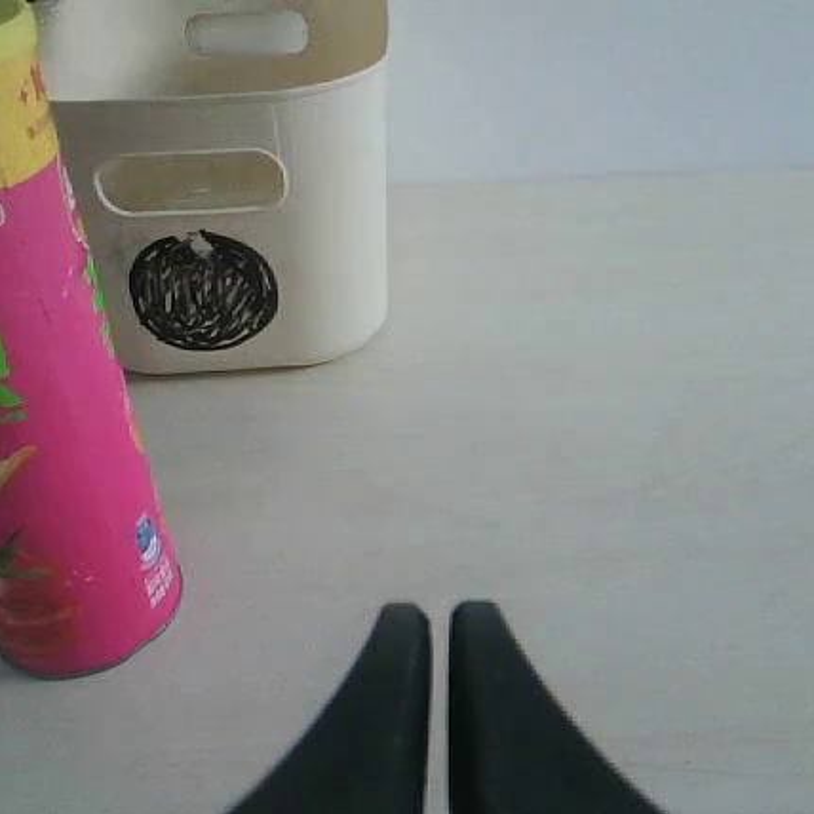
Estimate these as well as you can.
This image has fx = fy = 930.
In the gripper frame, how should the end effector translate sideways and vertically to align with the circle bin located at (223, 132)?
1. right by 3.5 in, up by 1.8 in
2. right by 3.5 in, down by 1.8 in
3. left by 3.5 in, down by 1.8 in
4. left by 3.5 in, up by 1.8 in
4.
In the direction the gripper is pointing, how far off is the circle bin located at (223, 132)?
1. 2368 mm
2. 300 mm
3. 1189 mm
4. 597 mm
2.
